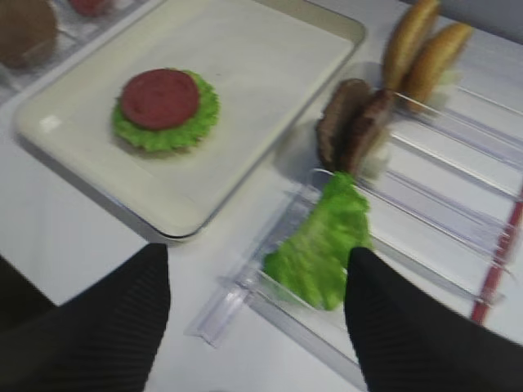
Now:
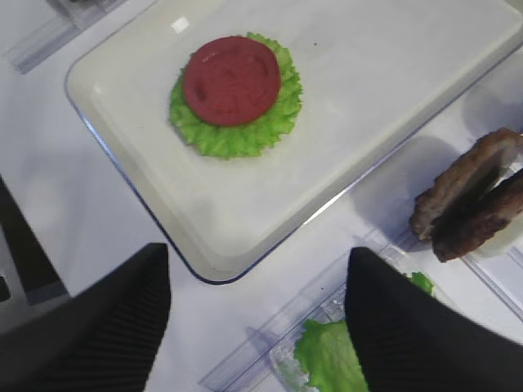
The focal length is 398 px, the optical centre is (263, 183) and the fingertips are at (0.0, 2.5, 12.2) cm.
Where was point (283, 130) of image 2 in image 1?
[209, 123]
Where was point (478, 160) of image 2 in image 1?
[343, 90]
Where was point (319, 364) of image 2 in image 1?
[282, 272]
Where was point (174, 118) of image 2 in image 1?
[118, 131]
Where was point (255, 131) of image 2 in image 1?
[188, 129]
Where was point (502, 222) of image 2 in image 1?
[369, 120]
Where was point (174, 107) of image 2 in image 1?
[117, 124]
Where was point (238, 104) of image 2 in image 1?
[170, 111]
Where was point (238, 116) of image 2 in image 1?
[172, 118]
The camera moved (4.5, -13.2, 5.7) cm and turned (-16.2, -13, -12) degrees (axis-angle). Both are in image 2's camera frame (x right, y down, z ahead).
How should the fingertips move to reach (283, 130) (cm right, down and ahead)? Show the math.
Match in image 1: (209, 123)
Lens distortion: small
Without the rotation = (209, 123) rotated by (16.2, 13, 12) degrees = (326, -1)
Shift in y = -1 - 130 = -131 px
Pixels from centre = -1 - 183 = -184 px
Depth = (focal length · move down - pixels from centre · move ahead) / shift = (398 · (-13.2) - (-184) · 5.7) / (-131) = (-5253.6 - (-1048.8)) / (-131) = -4204.8 / (-131) = 32.1 cm
Right of the camera = (x - centre x) · depth / focal length = (283 - 263) · 32.1 / 398 = 1.6 cm
Down from the camera = (y - centre y) · depth / focal length = (130 - 183) · 32.1 / 398 = -4.3 cm
Offset = (right, down, depth) - fingertips = (1.6, -4.3, 32.1) - (0.0, 2.5, 12.2) = (1.6, -6.8, 19.9) cm
Would closing now pinch that exact spot? no
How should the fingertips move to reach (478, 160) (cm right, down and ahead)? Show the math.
Match in image 1: (343, 90)
Lens distortion: small
Without the rotation = (343, 90) rotated by (16.2, 13, 12) degrees = (495, -21)
Shift in y = -21 - 160 = -181 px
Pixels from centre = -21 - 183 = -204 px
Depth = (focal length · move down - pixels from centre · move ahead) / shift = (398 · (-13.2) - (-204) · 5.7) / (-181) = (-5253.6 - (-1162.8)) / (-181) = -4090.8 / (-181) = 22.6 cm
Right of the camera = (x - centre x) · depth / focal length = (478 - 263) · 22.6 / 398 = 12.2 cm
Down from the camera = (y - centre y) · depth / focal length = (160 - 183) · 22.6 / 398 = -1.3 cm
Offset = (right, down, depth) - fingertips = (12.2, -1.3, 22.6) - (0.0, 2.5, 12.2) = (12.2, -3.8, 10.4) cm
Would closing now pinch that exact spot? no
